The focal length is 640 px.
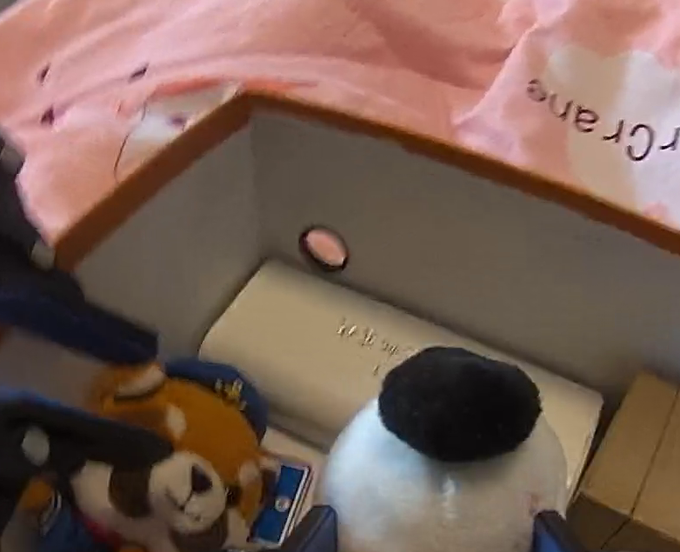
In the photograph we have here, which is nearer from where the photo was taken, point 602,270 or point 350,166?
point 602,270

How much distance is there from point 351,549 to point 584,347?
13.9 cm

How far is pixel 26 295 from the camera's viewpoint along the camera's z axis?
0.14 meters

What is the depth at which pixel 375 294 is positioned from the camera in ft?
0.90

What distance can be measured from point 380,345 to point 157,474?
0.10 m

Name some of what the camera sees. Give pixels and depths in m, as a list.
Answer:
- orange-rimmed cardboard box (536, 185): 0.199 m
- black pompom (460, 405): 0.126 m
- long white case (343, 333): 0.260 m
- small brown carton (662, 472): 0.185 m

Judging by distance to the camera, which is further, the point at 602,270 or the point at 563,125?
the point at 563,125

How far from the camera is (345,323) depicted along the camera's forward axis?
0.865 feet

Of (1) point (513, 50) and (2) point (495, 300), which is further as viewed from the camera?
(1) point (513, 50)

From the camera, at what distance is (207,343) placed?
0.26m

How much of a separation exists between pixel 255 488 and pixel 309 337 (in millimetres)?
71

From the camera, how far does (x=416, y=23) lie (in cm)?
39.3

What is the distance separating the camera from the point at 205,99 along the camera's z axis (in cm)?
33.8

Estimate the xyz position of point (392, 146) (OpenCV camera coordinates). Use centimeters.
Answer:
(1.7, -4.4, 21.7)

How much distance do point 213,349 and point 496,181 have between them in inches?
5.09

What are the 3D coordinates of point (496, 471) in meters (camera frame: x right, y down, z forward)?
(0.031, 0.039, 0.123)

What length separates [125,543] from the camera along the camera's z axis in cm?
18.5

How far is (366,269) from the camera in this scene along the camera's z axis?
265 millimetres
